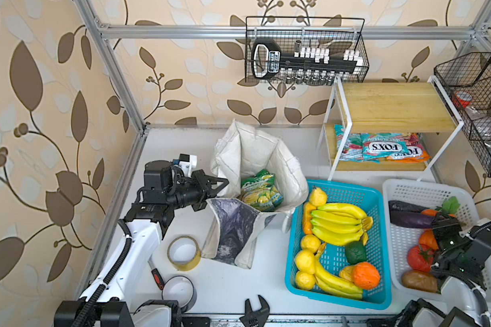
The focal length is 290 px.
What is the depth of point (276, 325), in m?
0.772
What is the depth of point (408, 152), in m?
0.898
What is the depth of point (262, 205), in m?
0.865
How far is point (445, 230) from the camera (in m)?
0.761
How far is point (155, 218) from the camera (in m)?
0.579
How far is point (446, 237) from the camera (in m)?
0.752
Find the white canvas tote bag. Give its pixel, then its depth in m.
(267, 183), 0.911 m
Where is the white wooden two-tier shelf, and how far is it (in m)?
(369, 126), 0.775 m
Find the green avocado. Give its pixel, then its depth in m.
(355, 253), 0.828 m
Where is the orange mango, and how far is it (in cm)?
(308, 207), 93.9 cm
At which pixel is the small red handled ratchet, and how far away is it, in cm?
(158, 279), 84.1 cm
